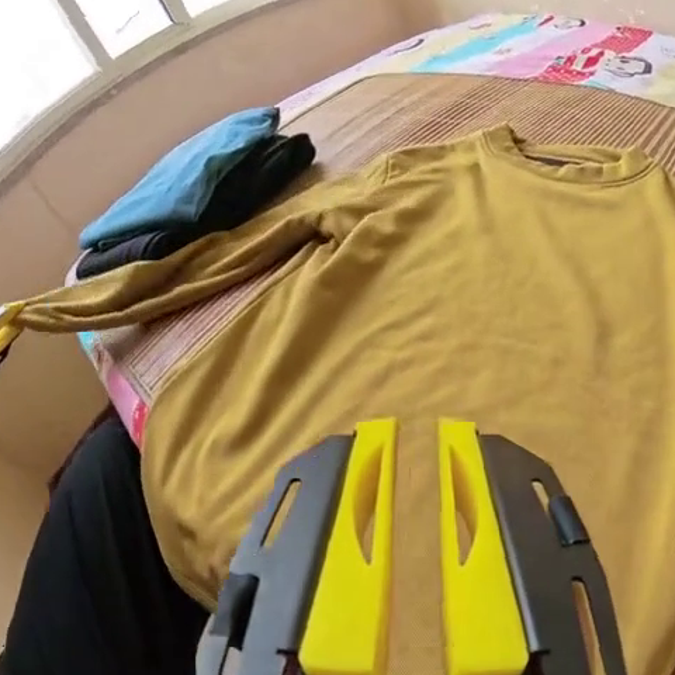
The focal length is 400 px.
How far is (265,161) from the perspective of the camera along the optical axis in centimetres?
54.5

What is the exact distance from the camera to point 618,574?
0.143 metres

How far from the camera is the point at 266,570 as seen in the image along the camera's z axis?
0.070 m

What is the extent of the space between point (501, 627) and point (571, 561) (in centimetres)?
2.2

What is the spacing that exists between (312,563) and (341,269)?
0.301 metres

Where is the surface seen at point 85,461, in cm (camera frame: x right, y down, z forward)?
(-28.3, 11.8, 38.3)

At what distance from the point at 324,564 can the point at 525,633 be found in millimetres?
41

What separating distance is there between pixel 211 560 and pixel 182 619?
129mm

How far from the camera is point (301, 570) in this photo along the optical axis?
0.069 m

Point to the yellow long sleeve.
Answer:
(522, 310)

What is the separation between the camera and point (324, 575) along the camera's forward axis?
0.068m

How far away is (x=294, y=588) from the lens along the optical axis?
65 millimetres

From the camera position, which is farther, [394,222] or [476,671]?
[394,222]

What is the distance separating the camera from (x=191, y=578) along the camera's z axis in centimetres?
24.0

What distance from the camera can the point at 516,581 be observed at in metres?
0.059

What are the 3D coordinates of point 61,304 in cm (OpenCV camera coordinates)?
(-36.4, -6.2, 47.3)
